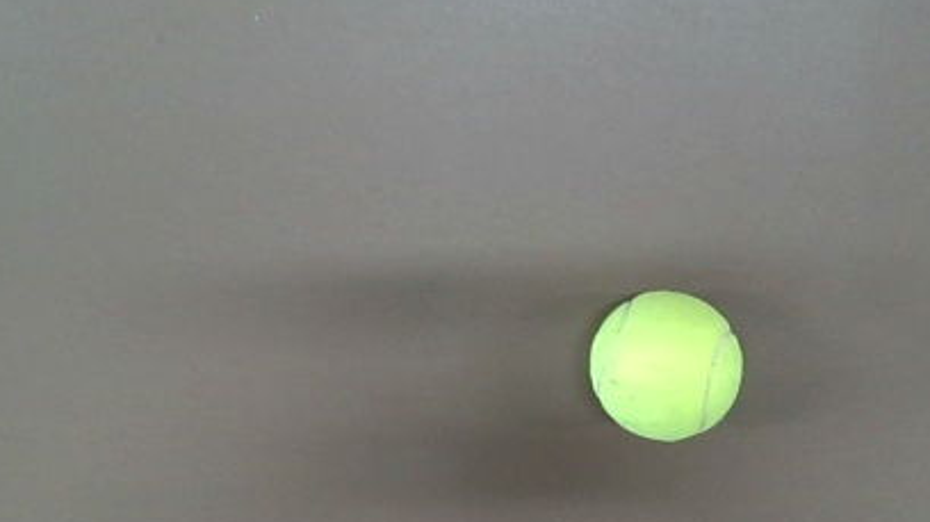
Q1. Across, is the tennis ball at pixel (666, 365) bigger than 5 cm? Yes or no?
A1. yes

